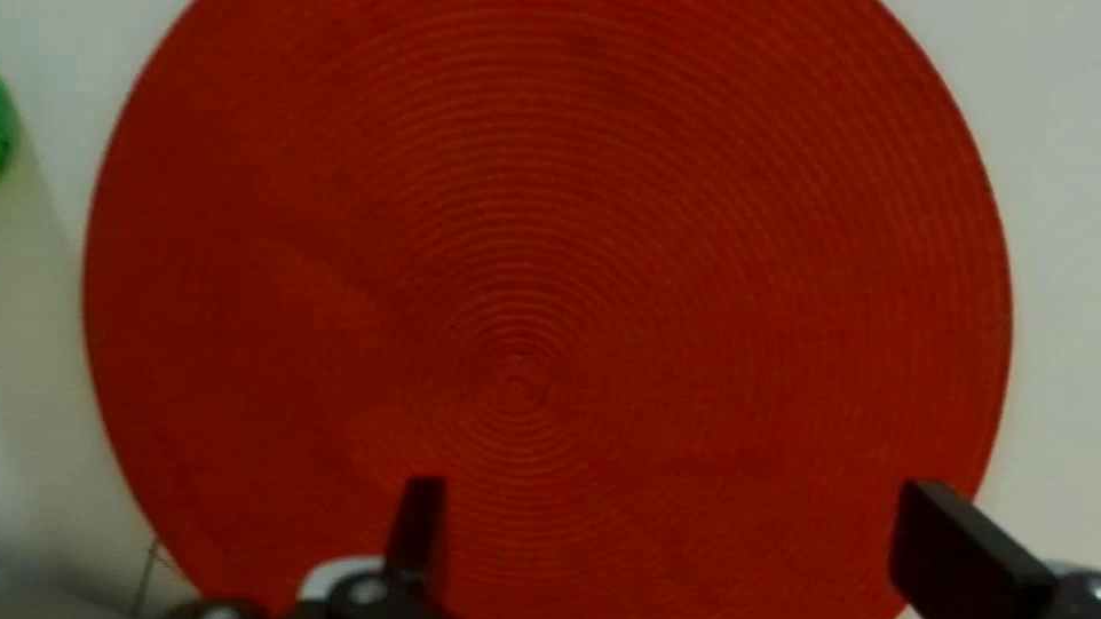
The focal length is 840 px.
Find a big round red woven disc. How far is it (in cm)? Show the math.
Position in the image: (527, 287)
Edge pixels: (88, 348), (1010, 348)
Apparent span = 1010 - 88 = 922 px
Real span ≈ 37.0 cm
Distance = focal length · real span / apparent span = 840 · 37.0 / 922 = 33.7 cm
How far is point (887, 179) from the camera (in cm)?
30.2
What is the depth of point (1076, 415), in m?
0.32
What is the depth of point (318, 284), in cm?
34.1
